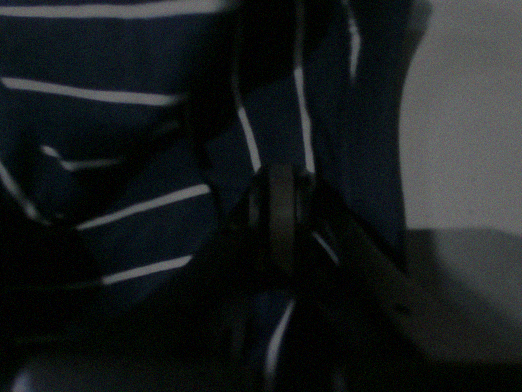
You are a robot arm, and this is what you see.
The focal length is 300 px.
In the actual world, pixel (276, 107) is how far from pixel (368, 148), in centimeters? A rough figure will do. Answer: 4 cm.
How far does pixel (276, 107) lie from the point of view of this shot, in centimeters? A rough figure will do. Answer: 13 cm.
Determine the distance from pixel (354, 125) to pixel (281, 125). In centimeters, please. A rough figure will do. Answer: 3 cm.
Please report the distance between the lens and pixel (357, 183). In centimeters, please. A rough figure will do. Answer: 12 cm.
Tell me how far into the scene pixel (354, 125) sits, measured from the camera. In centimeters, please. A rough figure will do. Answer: 12 cm.
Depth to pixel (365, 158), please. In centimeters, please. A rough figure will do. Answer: 12 cm.
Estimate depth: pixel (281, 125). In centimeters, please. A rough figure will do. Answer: 13 cm.
